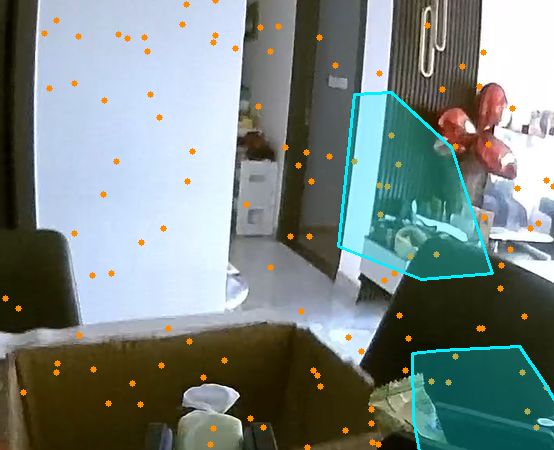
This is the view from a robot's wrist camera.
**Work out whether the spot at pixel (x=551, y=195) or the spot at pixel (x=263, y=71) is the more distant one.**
The spot at pixel (x=263, y=71)

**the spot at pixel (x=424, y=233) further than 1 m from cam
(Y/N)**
Y

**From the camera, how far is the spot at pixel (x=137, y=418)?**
0.35 m

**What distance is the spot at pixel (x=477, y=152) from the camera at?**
2.63 m

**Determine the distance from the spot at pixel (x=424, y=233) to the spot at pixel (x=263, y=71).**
2.25 m

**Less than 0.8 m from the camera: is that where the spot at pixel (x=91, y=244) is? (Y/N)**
N

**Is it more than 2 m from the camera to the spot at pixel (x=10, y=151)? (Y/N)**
N

